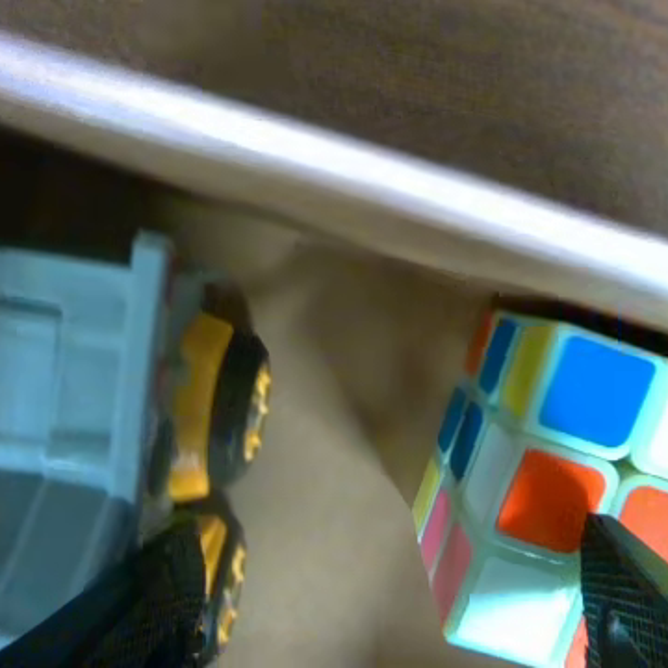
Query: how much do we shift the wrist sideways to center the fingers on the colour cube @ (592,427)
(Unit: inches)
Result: Just about 1.5 inches to the right.
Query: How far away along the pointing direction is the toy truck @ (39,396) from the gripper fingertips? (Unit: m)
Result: Still 0.011 metres.
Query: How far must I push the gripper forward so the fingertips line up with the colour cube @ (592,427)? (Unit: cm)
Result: 1.6 centimetres from the fingertips.
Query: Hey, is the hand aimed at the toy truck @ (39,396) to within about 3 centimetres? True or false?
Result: false
